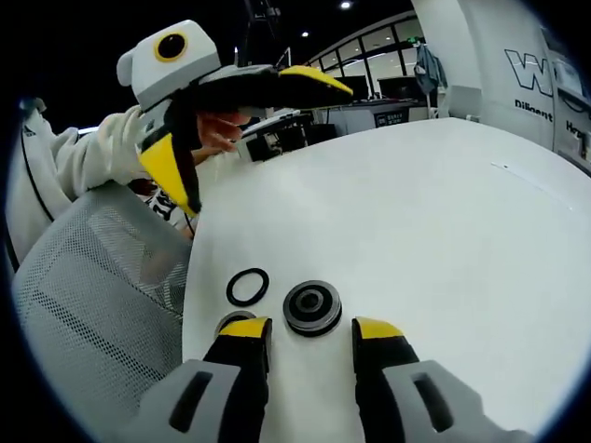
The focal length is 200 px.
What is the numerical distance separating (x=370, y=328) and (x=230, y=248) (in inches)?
8.18

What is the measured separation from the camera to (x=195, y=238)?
0.304 metres

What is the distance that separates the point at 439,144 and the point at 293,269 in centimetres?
47.6

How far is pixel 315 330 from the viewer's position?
117 millimetres

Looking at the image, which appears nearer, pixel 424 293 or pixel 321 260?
pixel 424 293

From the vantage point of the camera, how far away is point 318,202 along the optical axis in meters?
0.281

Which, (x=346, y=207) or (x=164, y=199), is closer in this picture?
(x=346, y=207)

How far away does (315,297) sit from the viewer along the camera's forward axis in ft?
0.437

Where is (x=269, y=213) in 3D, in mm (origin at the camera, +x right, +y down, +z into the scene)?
(-38, -12, 294)

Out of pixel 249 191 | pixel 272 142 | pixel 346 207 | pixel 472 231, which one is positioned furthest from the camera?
pixel 272 142

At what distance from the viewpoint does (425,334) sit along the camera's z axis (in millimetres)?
96

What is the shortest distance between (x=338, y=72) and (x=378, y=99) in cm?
216.2

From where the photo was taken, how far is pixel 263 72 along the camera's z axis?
0.385 ft

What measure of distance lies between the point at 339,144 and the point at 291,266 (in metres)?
0.446

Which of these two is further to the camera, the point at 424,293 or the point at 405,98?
the point at 405,98

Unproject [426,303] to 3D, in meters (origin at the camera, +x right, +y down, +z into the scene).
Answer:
(0.097, 0.061, 0.114)

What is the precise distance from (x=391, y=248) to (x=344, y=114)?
2.315 metres

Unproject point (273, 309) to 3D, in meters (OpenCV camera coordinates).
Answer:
(-0.019, 0.074, 0.155)

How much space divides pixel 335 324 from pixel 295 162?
427 mm

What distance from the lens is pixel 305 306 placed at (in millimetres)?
129

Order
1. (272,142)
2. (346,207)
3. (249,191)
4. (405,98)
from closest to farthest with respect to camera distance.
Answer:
(346,207) → (249,191) → (405,98) → (272,142)

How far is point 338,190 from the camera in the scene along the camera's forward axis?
0.297 metres

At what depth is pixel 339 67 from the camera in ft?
10.674
